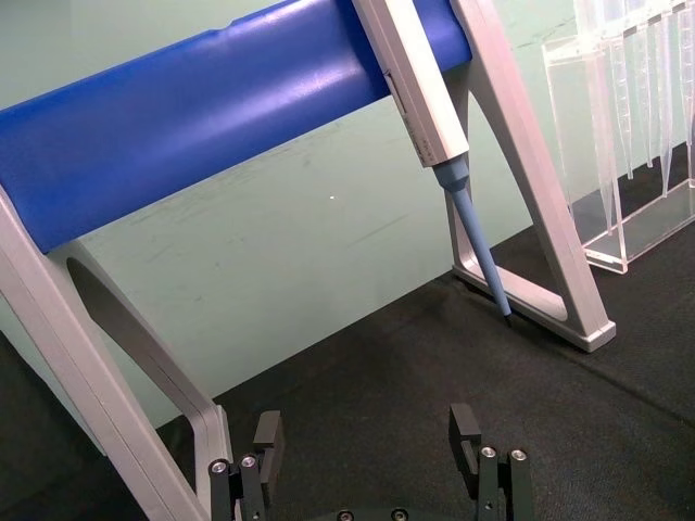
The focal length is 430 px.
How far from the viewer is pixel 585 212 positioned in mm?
366

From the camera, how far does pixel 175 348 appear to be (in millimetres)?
709

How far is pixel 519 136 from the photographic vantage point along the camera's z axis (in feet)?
0.865

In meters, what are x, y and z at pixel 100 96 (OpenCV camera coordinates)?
(-0.127, -0.081, 0.217)

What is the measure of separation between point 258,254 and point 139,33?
13.77 inches

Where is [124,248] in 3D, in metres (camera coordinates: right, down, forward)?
(-0.333, -0.009, 0.631)

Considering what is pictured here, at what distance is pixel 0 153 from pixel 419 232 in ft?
2.174

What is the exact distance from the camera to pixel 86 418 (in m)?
0.219

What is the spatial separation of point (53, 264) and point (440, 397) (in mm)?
256

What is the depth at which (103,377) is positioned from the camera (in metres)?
0.219

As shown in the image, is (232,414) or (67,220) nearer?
(67,220)

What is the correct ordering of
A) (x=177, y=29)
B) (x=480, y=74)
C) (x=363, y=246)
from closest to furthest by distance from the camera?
(x=480, y=74) → (x=177, y=29) → (x=363, y=246)

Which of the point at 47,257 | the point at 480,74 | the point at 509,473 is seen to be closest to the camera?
the point at 509,473

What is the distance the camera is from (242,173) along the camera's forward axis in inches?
25.70

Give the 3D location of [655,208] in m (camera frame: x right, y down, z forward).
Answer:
(0.264, -0.039, 0.366)

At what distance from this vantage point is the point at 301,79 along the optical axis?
0.784 ft

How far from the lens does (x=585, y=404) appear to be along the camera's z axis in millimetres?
259

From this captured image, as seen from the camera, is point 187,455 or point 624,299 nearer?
point 624,299

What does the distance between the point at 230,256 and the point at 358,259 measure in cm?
22.4

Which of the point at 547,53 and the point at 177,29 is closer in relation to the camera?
the point at 547,53

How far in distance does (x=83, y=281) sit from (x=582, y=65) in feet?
1.208

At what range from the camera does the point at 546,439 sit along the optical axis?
250 mm

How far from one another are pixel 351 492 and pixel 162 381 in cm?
17.2
